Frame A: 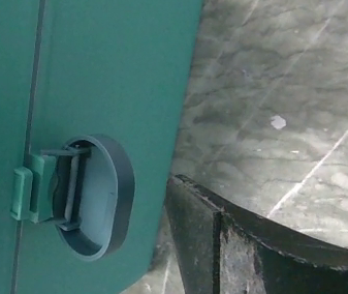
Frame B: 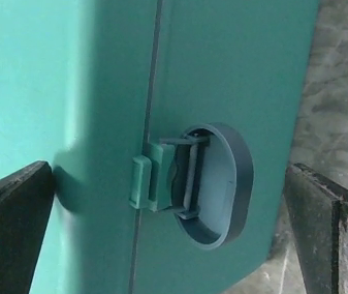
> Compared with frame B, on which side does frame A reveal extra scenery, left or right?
right
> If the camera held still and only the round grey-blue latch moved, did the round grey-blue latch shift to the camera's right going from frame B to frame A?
no
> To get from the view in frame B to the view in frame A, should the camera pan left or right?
right
